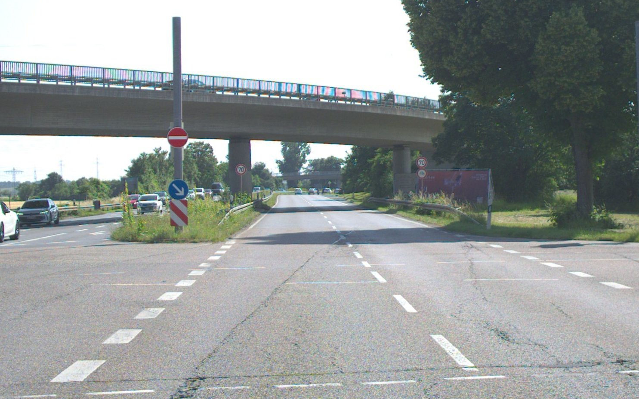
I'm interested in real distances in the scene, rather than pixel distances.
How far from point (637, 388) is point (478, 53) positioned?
41.1 meters

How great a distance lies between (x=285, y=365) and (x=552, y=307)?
699cm

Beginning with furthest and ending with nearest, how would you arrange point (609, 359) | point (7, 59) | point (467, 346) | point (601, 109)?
point (7, 59)
point (601, 109)
point (467, 346)
point (609, 359)

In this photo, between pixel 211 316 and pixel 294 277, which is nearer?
pixel 211 316

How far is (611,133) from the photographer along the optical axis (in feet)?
179

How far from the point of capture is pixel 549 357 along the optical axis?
13346 millimetres

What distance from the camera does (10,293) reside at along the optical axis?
21.6m

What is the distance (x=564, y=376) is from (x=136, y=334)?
5289mm

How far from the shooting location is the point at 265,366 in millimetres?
12625

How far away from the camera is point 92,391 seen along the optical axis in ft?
36.5

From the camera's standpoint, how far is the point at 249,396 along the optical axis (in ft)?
35.5

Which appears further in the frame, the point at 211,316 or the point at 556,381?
the point at 211,316

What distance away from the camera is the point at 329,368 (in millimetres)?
12348

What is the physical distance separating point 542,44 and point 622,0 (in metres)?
3.32

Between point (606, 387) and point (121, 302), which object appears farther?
point (121, 302)

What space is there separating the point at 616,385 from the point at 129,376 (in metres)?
3.86

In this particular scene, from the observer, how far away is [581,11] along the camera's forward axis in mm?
50868

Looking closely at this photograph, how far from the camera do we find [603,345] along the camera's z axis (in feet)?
46.9

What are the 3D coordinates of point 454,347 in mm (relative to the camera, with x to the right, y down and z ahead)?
(1292, 1409, 14152)

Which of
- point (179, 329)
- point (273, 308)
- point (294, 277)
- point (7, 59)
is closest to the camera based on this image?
point (179, 329)

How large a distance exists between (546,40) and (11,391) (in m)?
41.9

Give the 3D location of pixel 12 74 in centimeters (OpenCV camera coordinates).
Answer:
(-1497, -607, 7195)

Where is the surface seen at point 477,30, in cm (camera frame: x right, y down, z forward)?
(563, -595, 5239)
